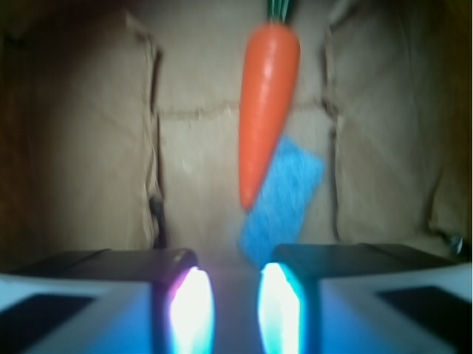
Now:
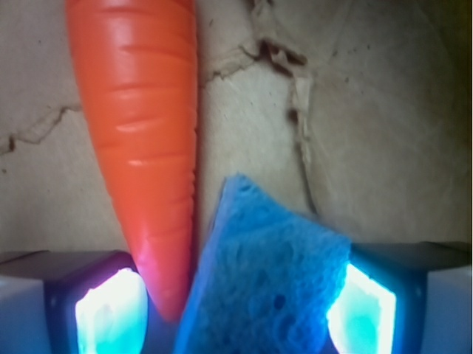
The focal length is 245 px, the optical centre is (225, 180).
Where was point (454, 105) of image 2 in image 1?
[414, 151]
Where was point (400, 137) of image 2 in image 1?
[376, 159]
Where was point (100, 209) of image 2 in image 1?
[234, 157]
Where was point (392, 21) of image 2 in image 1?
[395, 99]
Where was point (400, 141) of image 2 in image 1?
[376, 161]
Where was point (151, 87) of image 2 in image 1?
[275, 116]
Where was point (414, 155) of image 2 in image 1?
[381, 169]
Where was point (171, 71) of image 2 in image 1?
[283, 111]
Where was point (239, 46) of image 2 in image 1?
[313, 97]
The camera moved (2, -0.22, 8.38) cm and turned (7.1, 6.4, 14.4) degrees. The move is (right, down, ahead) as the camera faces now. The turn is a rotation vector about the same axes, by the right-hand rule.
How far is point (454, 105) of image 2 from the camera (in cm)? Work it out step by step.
Match in image 1: (414, 151)
Lens distortion: too large to triangulate
Depth ≈ 6.7 cm
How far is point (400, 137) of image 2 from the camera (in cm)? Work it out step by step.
Match in image 1: (376, 159)
Lens distortion: too large to triangulate
Depth ≈ 6.5 cm
